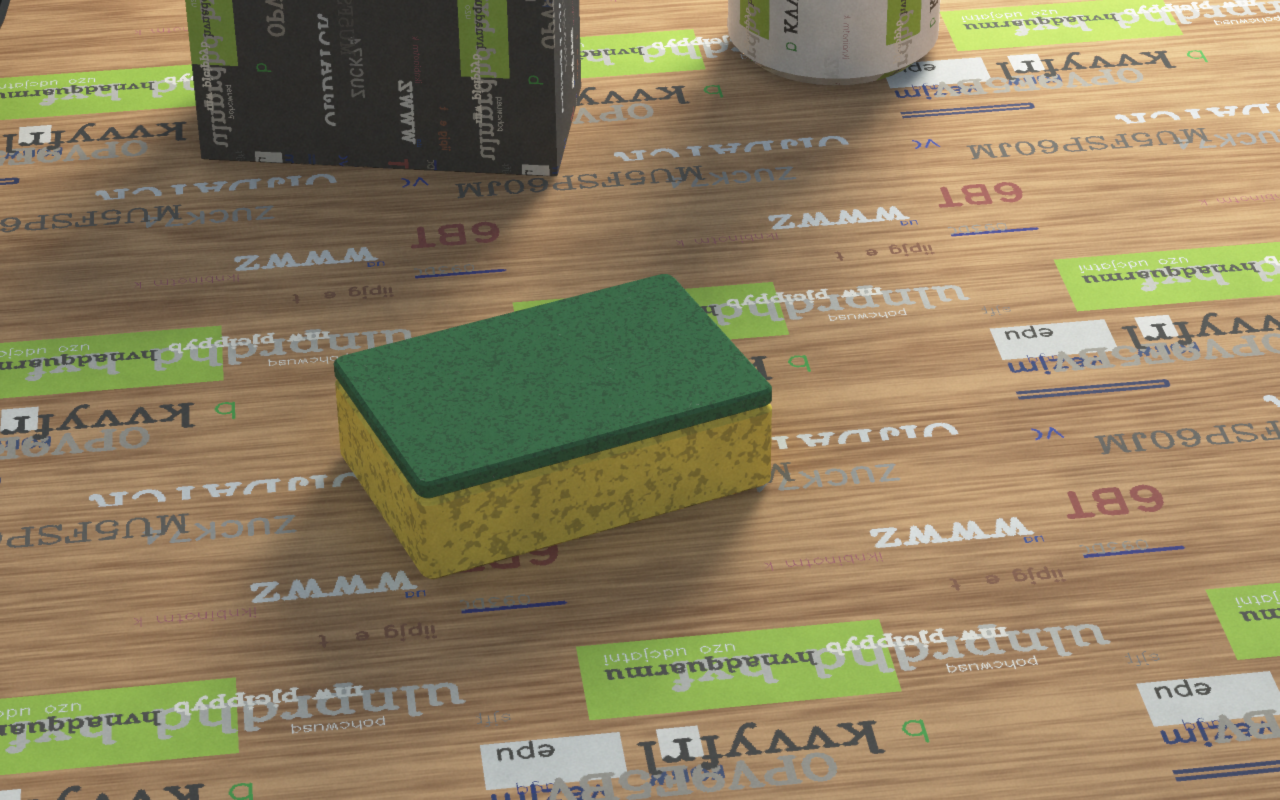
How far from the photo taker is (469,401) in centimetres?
92.1

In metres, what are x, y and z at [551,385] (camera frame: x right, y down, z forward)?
(-0.026, -0.004, 0.927)

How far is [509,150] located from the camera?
109.4 cm

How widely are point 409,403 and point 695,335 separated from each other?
91mm

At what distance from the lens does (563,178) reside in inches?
43.23

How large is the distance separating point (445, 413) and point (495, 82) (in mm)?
199

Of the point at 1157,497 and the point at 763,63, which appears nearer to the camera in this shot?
the point at 1157,497

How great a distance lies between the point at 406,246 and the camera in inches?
41.79

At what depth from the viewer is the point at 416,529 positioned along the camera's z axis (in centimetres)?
90.1

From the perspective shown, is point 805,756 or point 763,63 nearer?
point 805,756

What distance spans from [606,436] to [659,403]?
0.02m

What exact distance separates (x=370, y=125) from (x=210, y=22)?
65 mm

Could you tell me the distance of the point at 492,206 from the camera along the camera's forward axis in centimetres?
108.3

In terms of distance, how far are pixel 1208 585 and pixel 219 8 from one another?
39.9 cm

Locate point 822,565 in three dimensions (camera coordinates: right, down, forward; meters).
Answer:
(0.053, 0.048, 0.913)

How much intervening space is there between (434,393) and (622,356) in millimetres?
58

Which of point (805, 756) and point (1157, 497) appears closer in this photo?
point (805, 756)

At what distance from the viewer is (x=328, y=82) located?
1087mm

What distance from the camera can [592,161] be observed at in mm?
1108

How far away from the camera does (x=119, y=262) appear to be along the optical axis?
1055 millimetres

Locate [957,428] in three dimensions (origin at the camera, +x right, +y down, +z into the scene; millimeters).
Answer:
(98, 9, 969)

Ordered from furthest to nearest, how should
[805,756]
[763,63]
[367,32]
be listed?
1. [763,63]
2. [367,32]
3. [805,756]

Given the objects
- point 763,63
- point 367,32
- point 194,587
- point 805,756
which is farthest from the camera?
point 763,63
